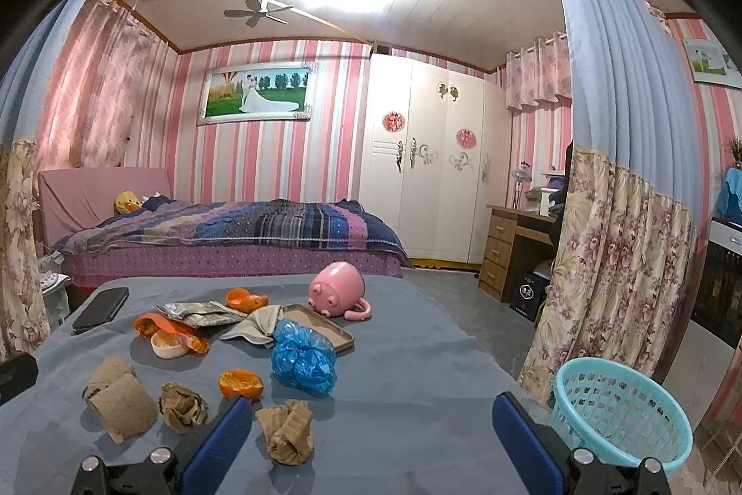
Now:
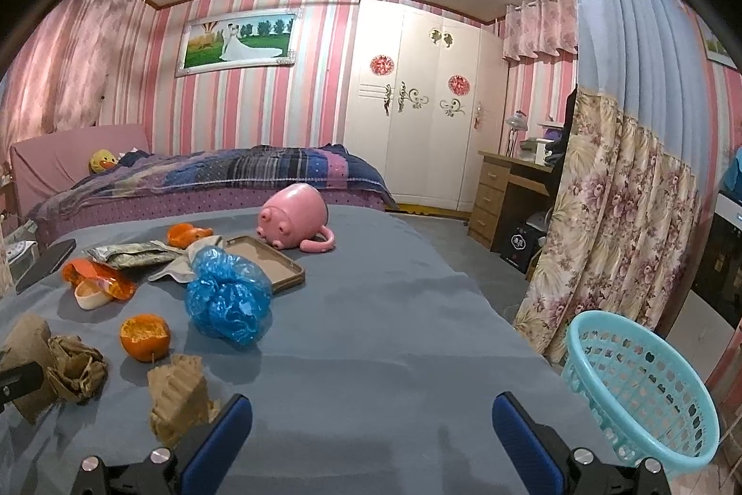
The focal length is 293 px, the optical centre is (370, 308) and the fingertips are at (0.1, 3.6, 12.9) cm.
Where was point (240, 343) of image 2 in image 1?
[321, 392]
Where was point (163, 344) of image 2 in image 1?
[259, 392]
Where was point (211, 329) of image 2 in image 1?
[293, 382]
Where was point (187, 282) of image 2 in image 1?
[261, 344]
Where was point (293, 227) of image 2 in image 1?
[339, 300]
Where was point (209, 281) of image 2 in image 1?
[291, 347]
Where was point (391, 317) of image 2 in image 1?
[419, 374]
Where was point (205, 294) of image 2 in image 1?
[290, 357]
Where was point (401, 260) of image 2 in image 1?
[423, 328]
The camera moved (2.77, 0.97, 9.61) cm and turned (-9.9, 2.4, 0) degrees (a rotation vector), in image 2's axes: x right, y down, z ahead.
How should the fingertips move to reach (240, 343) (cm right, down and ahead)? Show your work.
Same point in image 1: (321, 392)
Lens distortion: too large to triangulate
Estimated depth ≈ 17.9 cm
Right of the camera ≈ -8.6 cm
Down from the camera ≈ 2.3 cm
From the fingertips = (right, down, depth) - fingertips = (-8.6, 2.3, 17.9) - (0.1, 3.6, 12.9) = (-8.7, -1.3, 5.0) cm
Would closing now pinch that exact spot? no
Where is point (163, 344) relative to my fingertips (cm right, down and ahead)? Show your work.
Same point in image 1: (259, 392)
Lens distortion: too large to triangulate
Estimated depth ≈ 16.6 cm
Right of the camera ≈ -14.4 cm
Down from the camera ≈ 2.5 cm
From the fingertips = (right, down, depth) - fingertips = (-14.4, 2.5, 16.6) - (0.1, 3.6, 12.9) = (-14.5, -1.1, 3.7) cm
Would closing now pinch that exact spot? no
